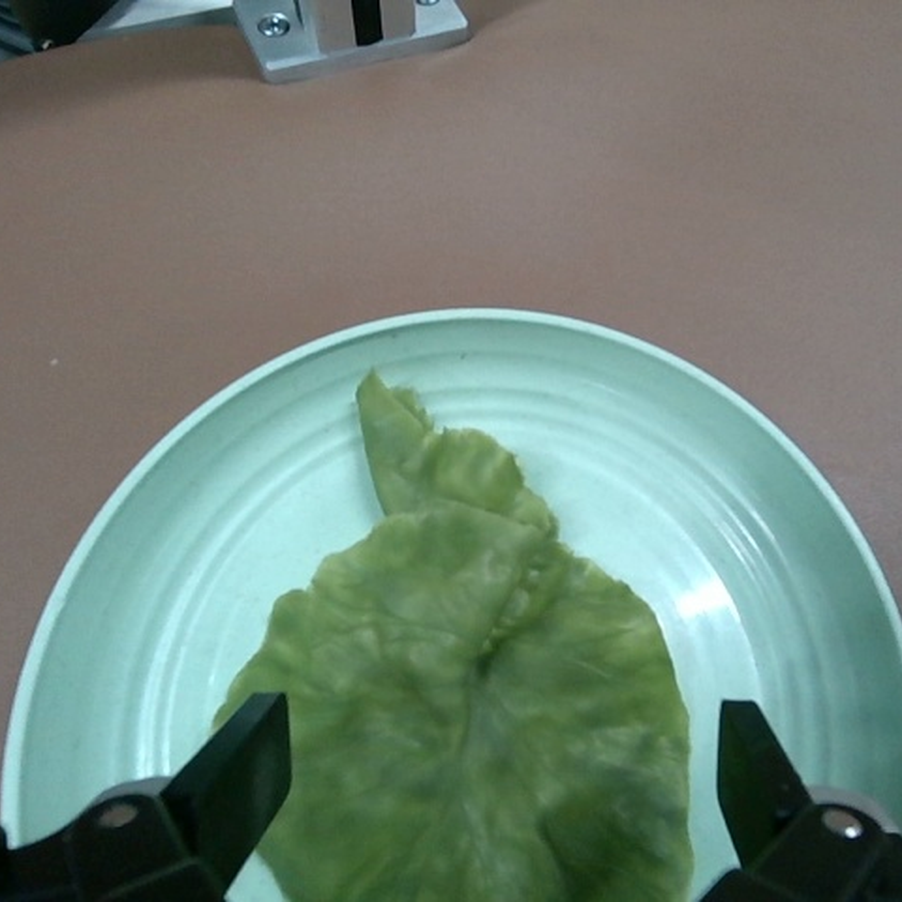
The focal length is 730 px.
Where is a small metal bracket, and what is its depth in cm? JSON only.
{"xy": [301, 38], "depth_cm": 26.4}
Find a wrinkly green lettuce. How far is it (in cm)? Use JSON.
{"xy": [489, 715], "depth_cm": 17.0}
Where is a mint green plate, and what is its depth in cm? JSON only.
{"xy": [671, 483], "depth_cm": 20.0}
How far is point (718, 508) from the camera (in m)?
0.20
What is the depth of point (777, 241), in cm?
25.9
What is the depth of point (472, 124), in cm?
26.5
